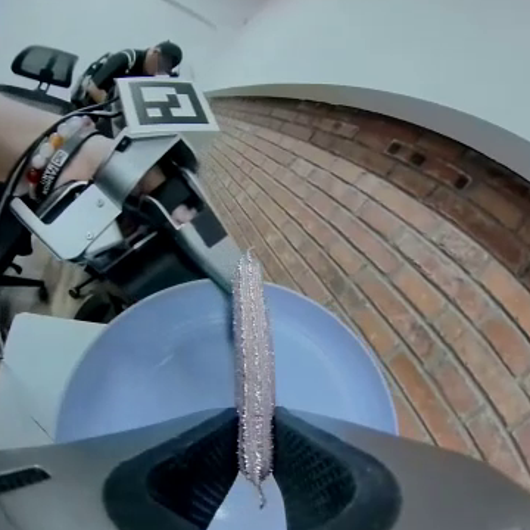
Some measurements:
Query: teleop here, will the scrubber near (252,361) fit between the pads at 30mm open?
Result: yes
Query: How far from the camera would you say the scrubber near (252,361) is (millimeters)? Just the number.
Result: 110
